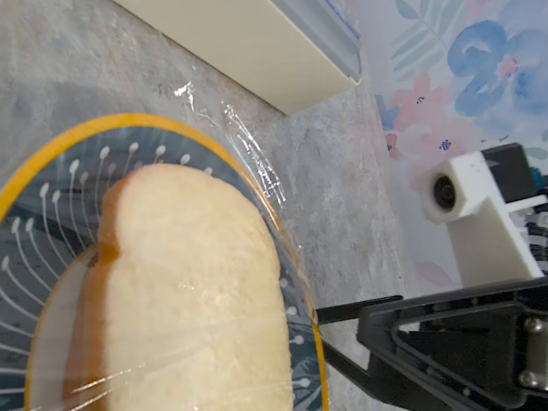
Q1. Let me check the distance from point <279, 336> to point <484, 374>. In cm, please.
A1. 10 cm

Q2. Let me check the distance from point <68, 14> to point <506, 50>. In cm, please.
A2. 58 cm

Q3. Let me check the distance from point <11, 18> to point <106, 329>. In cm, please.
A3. 13 cm

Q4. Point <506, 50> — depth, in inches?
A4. 25 in

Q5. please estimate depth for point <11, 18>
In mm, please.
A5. 160 mm

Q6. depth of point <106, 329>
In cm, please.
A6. 11 cm

